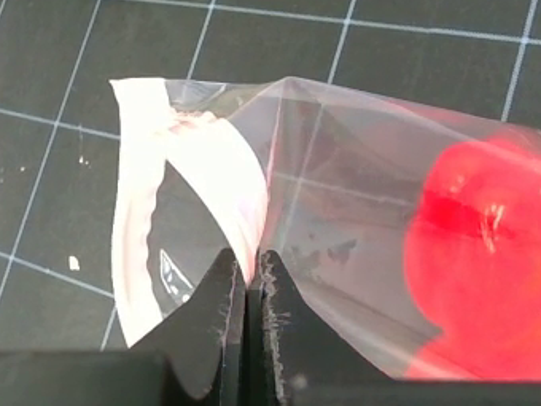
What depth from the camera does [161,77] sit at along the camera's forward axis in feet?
1.47

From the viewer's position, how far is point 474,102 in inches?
14.21

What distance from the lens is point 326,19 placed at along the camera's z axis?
1.335 feet

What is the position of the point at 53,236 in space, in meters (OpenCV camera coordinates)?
(-0.160, 0.025, 0.457)

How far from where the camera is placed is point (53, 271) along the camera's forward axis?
45.1 cm

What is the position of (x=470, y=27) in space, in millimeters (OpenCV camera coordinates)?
(119, -104, 370)

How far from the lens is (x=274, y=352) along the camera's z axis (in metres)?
0.09

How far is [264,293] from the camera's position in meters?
0.11

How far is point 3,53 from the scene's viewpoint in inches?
20.22

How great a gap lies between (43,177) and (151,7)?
0.15 meters

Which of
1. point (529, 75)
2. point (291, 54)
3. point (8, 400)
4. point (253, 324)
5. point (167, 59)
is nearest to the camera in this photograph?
point (8, 400)

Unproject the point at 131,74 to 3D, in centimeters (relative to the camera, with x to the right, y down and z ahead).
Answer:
(-10.3, -9.6, 45.8)

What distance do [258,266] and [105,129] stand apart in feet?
1.16

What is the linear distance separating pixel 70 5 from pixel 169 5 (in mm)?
95

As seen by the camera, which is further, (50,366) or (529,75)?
(529,75)

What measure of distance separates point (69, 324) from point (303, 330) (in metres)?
0.38

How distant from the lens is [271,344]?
0.09 meters

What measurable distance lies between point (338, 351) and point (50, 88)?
1.485 ft

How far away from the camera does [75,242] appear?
17.65 inches

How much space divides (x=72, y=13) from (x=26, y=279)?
0.698ft

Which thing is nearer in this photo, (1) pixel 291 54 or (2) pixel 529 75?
(2) pixel 529 75

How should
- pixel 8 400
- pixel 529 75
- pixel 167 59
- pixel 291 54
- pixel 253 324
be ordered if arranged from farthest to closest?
1. pixel 167 59
2. pixel 291 54
3. pixel 529 75
4. pixel 253 324
5. pixel 8 400

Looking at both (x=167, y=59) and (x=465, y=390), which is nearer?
(x=465, y=390)
